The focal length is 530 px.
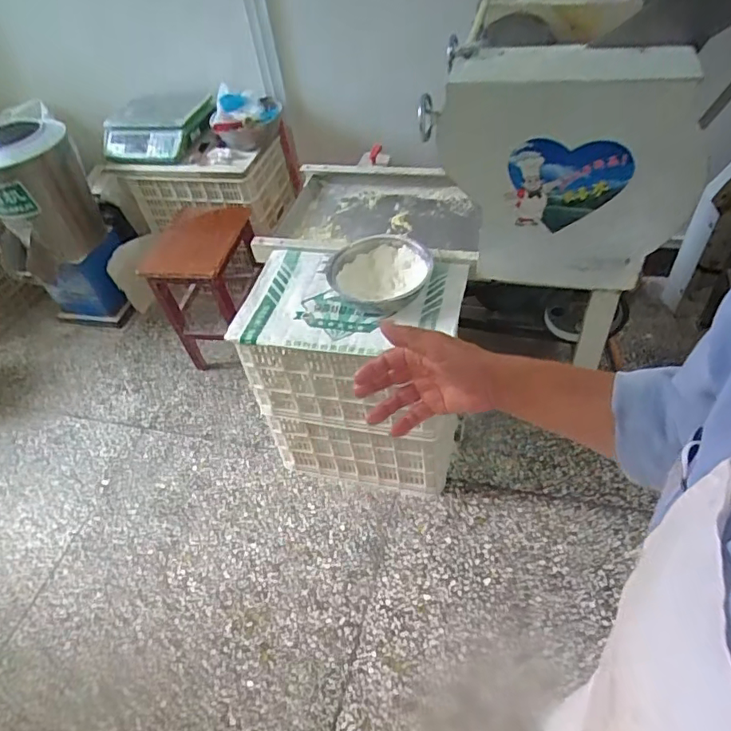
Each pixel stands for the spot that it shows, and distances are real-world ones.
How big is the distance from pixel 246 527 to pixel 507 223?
110.1 cm

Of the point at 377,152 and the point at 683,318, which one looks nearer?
the point at 377,152

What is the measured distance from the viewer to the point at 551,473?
1.54 meters

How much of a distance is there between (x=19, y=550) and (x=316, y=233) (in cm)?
128.5

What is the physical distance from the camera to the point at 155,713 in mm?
1255

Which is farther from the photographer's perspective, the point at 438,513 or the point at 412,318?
the point at 438,513

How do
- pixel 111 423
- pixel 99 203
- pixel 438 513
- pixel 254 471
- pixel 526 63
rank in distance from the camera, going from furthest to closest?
pixel 99 203
pixel 111 423
pixel 254 471
pixel 438 513
pixel 526 63

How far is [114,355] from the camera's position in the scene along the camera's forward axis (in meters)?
2.11

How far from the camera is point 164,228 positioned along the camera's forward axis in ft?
6.77

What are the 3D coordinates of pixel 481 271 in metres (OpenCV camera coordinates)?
(0.261, -0.211, 1.188)

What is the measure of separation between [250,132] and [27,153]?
693 millimetres

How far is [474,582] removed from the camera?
136.2 centimetres

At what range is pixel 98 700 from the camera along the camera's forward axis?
1289mm

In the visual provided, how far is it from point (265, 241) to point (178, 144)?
587 millimetres

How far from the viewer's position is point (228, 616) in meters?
1.39

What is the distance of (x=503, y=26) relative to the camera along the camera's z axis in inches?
38.28

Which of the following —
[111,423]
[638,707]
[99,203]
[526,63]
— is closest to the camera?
[638,707]

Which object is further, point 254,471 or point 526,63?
point 254,471

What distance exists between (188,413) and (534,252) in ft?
4.29

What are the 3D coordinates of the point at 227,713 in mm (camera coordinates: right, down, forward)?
(-322, 814, 1239)

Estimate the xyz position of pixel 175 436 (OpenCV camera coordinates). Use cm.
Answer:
(-64.7, 24.4, 180.6)

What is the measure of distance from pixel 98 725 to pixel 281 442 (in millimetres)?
792

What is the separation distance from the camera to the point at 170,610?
55.76 inches
